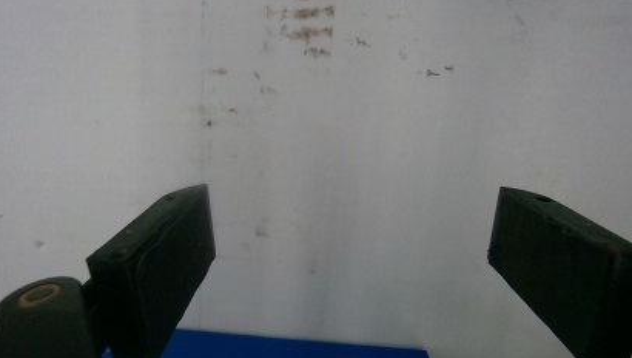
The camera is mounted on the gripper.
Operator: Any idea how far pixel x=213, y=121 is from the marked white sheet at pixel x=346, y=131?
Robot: 8.2 cm
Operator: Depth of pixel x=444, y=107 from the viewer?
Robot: 19.7 cm
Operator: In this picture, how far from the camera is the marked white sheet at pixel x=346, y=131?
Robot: 20.3 cm
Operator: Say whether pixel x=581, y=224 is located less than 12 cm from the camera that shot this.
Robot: yes
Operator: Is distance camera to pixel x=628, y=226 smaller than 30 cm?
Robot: yes
